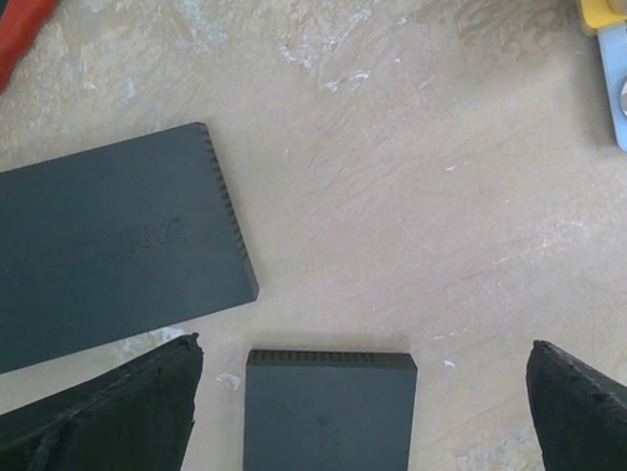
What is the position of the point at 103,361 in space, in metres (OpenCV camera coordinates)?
(-0.122, 0.075, 0.332)

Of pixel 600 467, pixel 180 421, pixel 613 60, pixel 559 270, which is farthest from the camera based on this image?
pixel 559 270

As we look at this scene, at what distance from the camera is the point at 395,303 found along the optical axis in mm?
327

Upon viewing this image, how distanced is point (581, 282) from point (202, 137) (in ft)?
0.809

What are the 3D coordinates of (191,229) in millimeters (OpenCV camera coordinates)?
(-63, -3, 296)

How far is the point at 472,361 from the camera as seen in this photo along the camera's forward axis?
13.10 inches

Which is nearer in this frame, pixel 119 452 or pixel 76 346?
pixel 119 452

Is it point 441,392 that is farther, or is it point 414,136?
point 441,392

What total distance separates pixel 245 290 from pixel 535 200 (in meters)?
0.183

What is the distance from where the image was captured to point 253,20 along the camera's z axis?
0.998 ft

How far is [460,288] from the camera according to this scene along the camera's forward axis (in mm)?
326

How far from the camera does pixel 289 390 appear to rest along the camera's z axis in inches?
12.16

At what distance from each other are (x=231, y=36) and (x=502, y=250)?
0.200 m

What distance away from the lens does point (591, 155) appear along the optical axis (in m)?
0.314

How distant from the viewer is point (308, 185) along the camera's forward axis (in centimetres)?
31.7

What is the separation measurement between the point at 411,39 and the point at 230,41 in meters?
0.101

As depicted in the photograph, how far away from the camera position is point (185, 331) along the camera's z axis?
12.98 inches

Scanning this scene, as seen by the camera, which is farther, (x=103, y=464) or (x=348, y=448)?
(x=348, y=448)

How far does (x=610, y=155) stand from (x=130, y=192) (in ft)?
0.921

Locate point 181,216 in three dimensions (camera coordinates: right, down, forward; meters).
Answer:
(-0.068, -0.009, 0.295)

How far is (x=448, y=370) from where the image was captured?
33.3 centimetres

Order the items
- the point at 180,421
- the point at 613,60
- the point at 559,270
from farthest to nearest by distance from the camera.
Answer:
the point at 559,270 > the point at 613,60 > the point at 180,421

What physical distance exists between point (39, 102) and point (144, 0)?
3.08 inches
